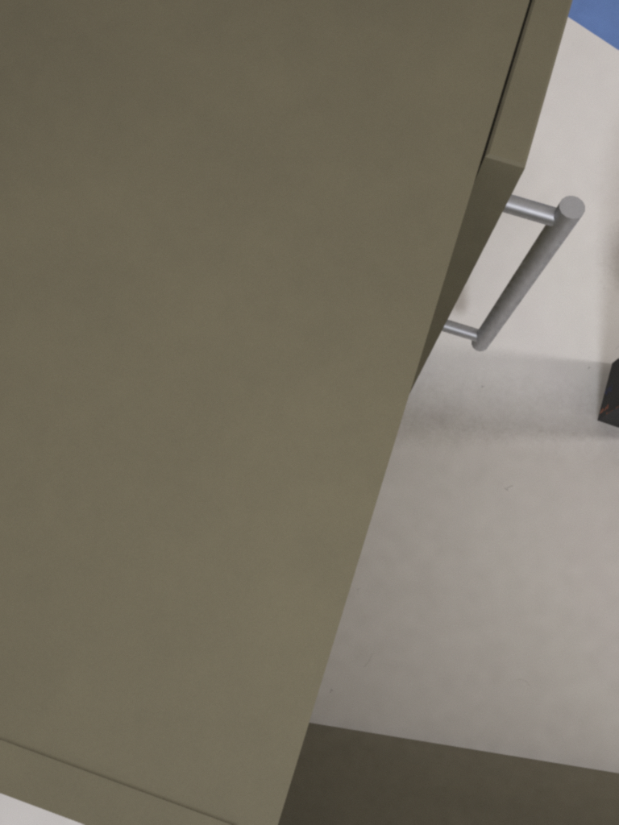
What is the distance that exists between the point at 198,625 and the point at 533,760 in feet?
1.034

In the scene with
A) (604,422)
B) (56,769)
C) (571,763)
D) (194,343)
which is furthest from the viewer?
(604,422)

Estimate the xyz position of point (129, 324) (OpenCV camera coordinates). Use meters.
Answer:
(-0.056, -0.028, 0.222)

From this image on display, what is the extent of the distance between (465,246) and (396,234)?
0.246ft

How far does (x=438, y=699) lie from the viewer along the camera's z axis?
0.440 meters

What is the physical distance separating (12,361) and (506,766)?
0.334 metres

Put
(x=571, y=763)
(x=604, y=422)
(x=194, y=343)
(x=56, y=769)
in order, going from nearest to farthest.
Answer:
(x=56, y=769), (x=194, y=343), (x=571, y=763), (x=604, y=422)

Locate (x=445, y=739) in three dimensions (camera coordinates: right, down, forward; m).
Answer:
(0.083, 0.199, 0.434)

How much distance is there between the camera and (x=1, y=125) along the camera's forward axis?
241mm

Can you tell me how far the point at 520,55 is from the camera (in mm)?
252

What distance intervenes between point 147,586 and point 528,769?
290 millimetres

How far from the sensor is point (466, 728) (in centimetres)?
43.6

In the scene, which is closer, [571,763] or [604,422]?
[571,763]

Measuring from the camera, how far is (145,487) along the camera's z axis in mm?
208

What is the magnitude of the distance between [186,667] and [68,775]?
0.131ft

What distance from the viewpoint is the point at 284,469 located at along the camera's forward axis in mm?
210

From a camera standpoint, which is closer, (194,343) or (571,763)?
(194,343)

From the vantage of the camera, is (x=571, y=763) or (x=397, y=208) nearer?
(x=397, y=208)

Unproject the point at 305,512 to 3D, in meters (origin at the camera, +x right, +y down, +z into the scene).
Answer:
(-0.001, 0.029, 0.207)

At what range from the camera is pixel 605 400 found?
48.6cm

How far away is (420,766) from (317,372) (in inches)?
9.14

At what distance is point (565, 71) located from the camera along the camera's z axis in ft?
1.865

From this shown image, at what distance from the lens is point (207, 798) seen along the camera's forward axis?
0.186m
